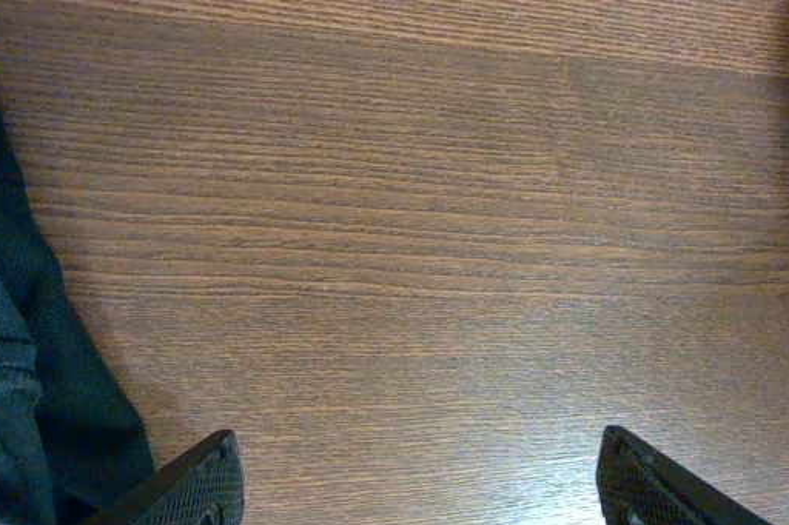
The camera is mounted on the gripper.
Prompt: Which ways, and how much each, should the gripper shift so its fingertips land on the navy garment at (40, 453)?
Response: The move is 12.8 cm to the left, 5.4 cm down and 5.2 cm forward.

